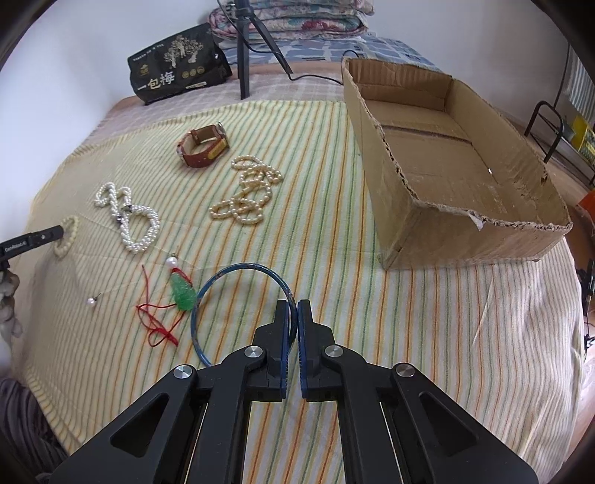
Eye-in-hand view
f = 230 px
Measured from the camera, pixel (195, 112) is 288 mm away.
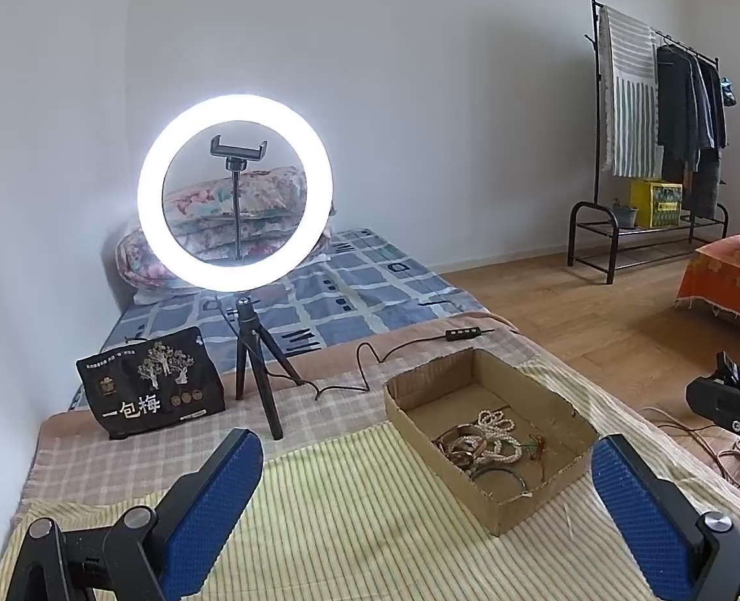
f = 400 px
Measured from the camera, pixel (372, 192) is 1793 mm away.
